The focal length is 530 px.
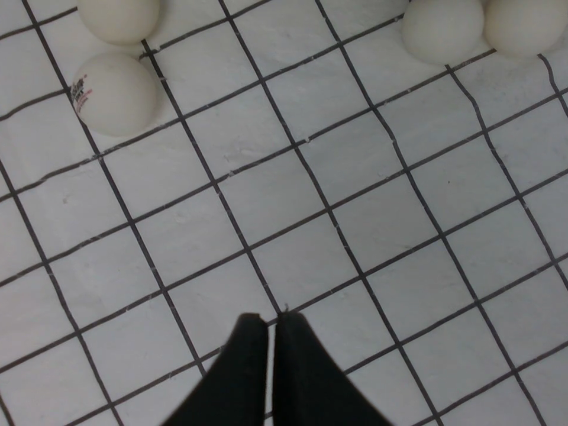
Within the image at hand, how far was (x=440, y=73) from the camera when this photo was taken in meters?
0.29

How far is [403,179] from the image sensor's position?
0.28m

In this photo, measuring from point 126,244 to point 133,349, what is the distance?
52 millimetres

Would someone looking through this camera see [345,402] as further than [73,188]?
No

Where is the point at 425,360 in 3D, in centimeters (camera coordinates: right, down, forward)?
(7.1, 7.4, 27.3)

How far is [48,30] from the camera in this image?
279 millimetres

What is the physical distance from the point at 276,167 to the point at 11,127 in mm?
138

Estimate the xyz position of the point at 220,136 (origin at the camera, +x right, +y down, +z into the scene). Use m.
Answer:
(-0.033, -0.040, 0.279)

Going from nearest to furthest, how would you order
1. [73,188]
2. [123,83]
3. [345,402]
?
[345,402] < [123,83] < [73,188]

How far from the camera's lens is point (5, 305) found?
0.846 ft

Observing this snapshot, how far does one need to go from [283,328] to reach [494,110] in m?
0.23

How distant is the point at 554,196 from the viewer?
0.29 m

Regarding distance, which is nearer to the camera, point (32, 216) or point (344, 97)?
point (32, 216)

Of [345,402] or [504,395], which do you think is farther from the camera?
[504,395]

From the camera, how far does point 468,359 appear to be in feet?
0.90

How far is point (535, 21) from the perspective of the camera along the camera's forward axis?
27.2cm

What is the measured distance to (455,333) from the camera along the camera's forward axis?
0.28 meters

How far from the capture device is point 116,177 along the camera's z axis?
10.69 inches

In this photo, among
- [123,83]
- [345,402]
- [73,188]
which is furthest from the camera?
[73,188]

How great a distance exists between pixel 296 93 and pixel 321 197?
5.7cm

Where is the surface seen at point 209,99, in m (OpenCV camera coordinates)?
(-0.040, -0.060, 0.281)

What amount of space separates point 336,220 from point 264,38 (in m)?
0.10

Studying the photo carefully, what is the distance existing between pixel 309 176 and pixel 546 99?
0.14 m
